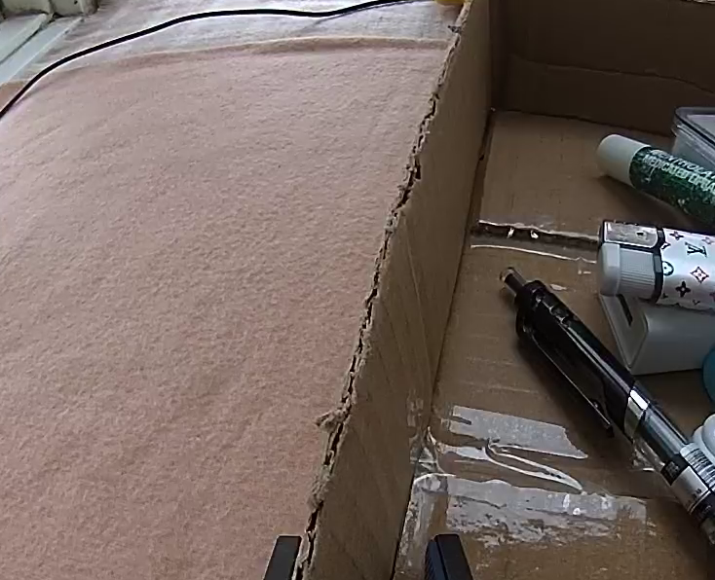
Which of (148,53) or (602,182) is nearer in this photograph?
(602,182)

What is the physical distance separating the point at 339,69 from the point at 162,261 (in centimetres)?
14.3

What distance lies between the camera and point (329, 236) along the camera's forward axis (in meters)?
0.203

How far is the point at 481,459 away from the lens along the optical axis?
0.455ft

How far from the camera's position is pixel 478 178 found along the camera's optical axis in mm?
209

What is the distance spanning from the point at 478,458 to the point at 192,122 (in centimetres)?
20.8

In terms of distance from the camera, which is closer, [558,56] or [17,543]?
[17,543]

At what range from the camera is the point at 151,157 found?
25.5cm

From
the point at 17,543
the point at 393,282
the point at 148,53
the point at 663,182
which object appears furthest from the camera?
the point at 148,53

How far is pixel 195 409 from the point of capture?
16.2cm

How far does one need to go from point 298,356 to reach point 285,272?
0.114 feet

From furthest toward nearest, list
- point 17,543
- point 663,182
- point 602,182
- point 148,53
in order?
point 148,53, point 602,182, point 663,182, point 17,543

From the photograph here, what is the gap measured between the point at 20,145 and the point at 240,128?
0.138 meters

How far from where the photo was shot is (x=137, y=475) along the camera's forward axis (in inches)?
5.89

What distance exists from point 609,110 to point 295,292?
15.0 cm

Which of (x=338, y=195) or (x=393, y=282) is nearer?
(x=393, y=282)

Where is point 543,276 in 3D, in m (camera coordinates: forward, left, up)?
(0.176, -0.056, 0.005)

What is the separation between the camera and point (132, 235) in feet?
0.716

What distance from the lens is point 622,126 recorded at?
22.8 centimetres

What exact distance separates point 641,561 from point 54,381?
0.582 feet

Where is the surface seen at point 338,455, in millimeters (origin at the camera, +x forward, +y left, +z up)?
(81, 3, -23)

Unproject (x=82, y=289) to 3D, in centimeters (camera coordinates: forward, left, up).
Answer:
(20.3, 10.0, 0.3)

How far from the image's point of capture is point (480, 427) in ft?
0.476
